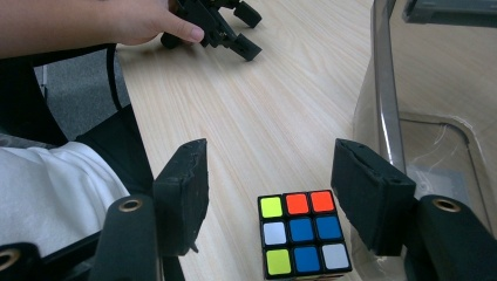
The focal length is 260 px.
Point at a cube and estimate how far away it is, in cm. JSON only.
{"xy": [301, 233], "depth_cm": 17.3}
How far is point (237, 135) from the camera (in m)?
0.29
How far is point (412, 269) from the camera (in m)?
0.06
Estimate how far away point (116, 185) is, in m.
0.29
